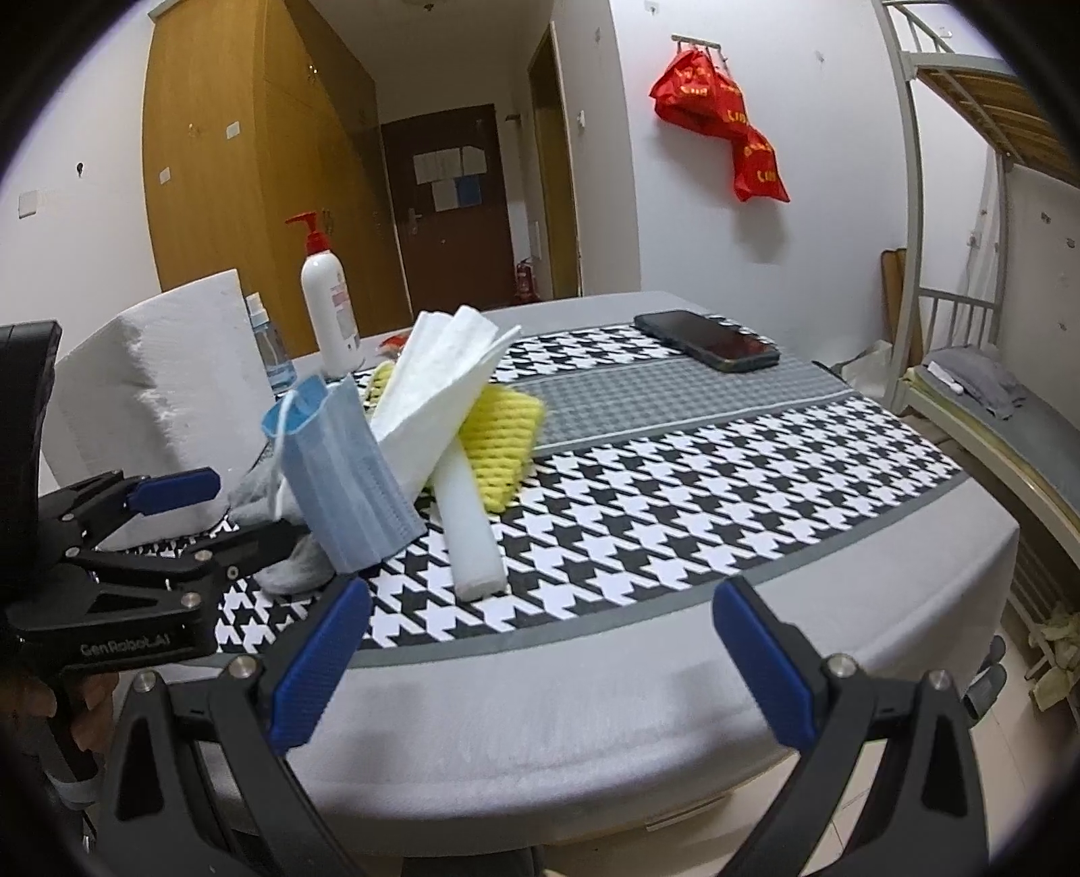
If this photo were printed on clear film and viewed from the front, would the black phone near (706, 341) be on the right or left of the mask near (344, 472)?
right
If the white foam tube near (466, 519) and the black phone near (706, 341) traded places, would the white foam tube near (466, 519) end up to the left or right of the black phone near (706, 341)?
right
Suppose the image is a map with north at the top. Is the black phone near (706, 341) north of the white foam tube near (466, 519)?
yes
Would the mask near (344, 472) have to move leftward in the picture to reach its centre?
no
